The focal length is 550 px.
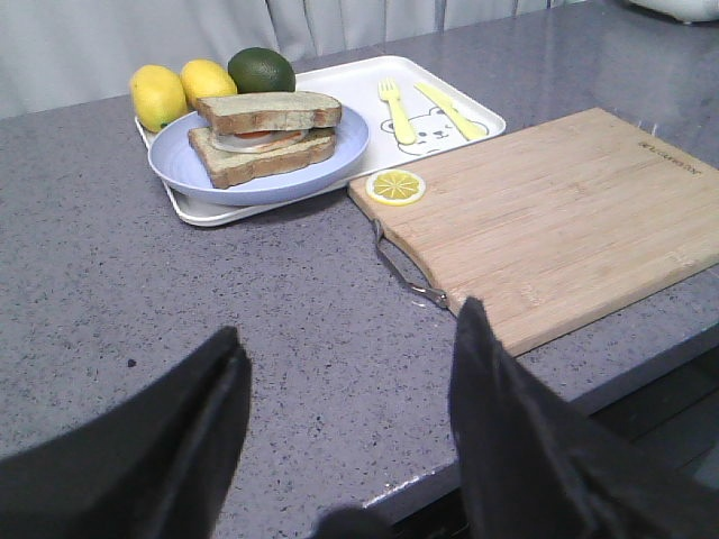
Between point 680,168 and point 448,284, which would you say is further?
point 680,168

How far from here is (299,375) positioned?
0.385 metres

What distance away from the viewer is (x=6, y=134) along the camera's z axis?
2.176ft

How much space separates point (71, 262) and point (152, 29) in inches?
14.62

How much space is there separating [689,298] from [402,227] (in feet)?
0.763

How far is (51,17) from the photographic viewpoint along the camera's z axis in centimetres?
65.4

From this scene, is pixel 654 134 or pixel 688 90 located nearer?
pixel 654 134

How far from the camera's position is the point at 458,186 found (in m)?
0.531

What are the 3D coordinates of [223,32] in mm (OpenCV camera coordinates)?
(-188, -290, 757)

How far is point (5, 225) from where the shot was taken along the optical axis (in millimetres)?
526

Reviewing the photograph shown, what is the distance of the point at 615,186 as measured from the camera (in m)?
0.524

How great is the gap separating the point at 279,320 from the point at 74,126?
0.432 meters

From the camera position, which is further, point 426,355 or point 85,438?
point 426,355

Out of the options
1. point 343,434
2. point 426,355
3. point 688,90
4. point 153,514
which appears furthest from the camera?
point 688,90

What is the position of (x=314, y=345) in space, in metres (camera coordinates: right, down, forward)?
(-0.034, 0.074, 0.404)

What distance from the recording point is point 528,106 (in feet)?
2.297

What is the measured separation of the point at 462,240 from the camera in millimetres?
467

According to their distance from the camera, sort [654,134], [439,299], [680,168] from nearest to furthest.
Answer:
[439,299] → [680,168] → [654,134]

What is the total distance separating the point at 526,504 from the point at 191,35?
0.772 meters

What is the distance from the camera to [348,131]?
1.967 ft

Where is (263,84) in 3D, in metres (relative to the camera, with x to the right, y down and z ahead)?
(-0.117, -0.193, 0.666)

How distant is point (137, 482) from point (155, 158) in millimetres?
521

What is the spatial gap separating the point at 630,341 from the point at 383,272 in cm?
19.3
